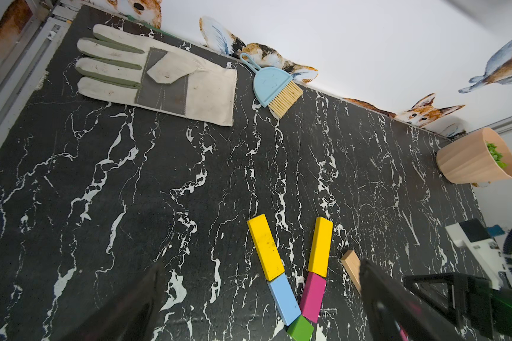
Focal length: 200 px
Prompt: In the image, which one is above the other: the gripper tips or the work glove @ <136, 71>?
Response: the work glove @ <136, 71>

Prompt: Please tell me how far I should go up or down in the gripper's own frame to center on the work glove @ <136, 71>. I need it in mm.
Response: 60 millimeters up

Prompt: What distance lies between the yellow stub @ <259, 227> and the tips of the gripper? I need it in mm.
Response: 231 millimeters

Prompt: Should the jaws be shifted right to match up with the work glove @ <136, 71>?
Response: no

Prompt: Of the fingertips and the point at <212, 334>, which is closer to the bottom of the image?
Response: the point at <212, 334>

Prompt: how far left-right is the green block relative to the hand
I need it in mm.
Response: 54 millimeters to the right

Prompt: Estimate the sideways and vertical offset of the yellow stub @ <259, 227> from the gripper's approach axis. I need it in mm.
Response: 8 millimeters to the left / 149 millimeters down

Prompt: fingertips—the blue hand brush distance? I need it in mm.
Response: 396 millimeters

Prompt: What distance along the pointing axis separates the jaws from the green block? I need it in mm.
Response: 91 millimeters

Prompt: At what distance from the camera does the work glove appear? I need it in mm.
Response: 335 millimeters

